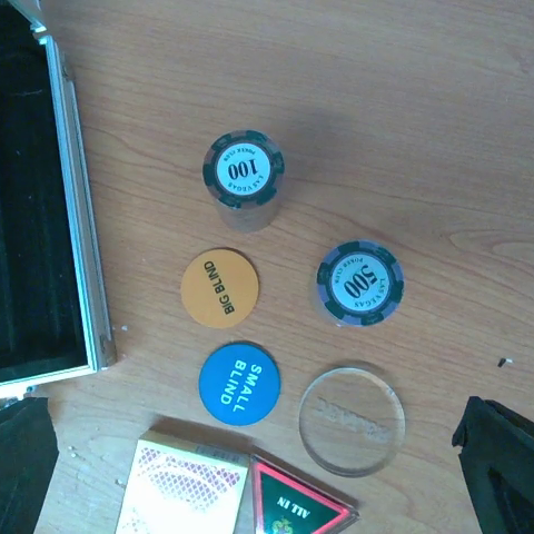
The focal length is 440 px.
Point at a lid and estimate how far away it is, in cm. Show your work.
Pixel: (353, 419)
Edge pixels: (352, 366), (352, 476)
Size in the image = 476 − 366 = 110 px
Physical size ≈ 6.4 cm
Distance from the camera = focal length × physical size ÷ size in the image = 440 × 6.4 ÷ 110 = 25.6 cm
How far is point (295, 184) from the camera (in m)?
0.28
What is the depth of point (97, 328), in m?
0.25
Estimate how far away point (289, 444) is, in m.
0.26
